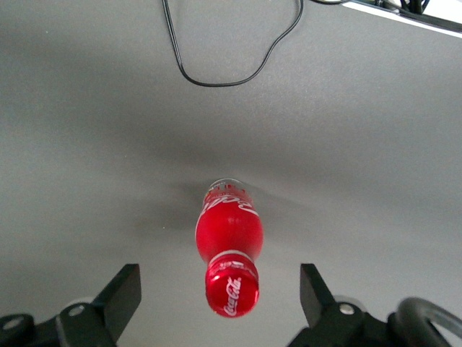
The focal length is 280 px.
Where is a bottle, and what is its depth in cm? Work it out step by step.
Pixel: (228, 228)
Endpoints: (198, 248), (261, 248)
Apparent size = 261 − 198 = 63 px
Actual size ≈ 4.5 cm
Distance = focal length × actual size / apparent size = 280 × 4.5 / 63 = 20.0 cm
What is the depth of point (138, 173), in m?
0.302
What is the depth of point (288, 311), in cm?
33.6
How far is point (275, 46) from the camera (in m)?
0.290
